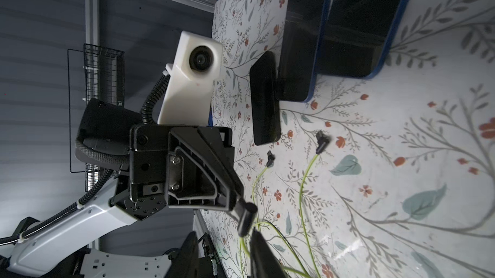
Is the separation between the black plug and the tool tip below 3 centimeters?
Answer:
yep
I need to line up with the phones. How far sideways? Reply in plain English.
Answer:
It comes to 6.5 centimeters right.
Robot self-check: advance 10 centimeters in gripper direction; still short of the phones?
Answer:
yep
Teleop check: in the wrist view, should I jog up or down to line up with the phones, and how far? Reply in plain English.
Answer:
Offset is 0.4 centimeters up.
